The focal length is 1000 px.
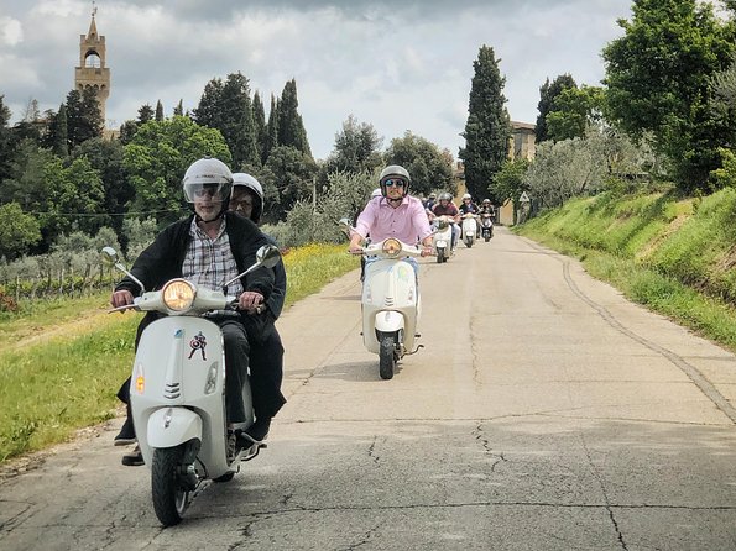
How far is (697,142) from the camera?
3035 cm

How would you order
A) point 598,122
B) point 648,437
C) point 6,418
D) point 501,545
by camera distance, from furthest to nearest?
point 598,122
point 6,418
point 648,437
point 501,545

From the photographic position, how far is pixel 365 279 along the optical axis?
10281 mm

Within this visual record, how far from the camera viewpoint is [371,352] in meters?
10.6

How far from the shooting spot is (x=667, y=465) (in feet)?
20.4

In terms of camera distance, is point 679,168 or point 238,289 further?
point 679,168

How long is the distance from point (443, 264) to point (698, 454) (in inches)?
770

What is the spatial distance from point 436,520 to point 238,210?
2.68 metres

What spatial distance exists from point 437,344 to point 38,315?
3625cm

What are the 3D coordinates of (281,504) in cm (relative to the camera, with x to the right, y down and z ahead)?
(-47, 126, 547)

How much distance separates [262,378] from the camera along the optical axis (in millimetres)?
5701

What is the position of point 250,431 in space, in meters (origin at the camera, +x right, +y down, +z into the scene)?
(-0.68, 0.90, 5.74)

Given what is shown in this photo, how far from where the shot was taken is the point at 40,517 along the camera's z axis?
5.41 metres

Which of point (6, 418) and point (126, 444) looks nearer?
point (126, 444)

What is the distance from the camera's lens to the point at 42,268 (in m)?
74.2

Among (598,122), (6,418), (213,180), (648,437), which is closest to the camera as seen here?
(213,180)

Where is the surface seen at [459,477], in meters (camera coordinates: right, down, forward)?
(0.54, 1.20, 5.93)

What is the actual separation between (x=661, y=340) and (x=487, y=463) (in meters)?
7.22

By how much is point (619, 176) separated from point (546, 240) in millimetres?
10466

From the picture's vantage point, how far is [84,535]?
502 centimetres

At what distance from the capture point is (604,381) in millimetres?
9632

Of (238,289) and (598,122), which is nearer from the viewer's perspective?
(238,289)

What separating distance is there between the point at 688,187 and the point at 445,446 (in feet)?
85.5
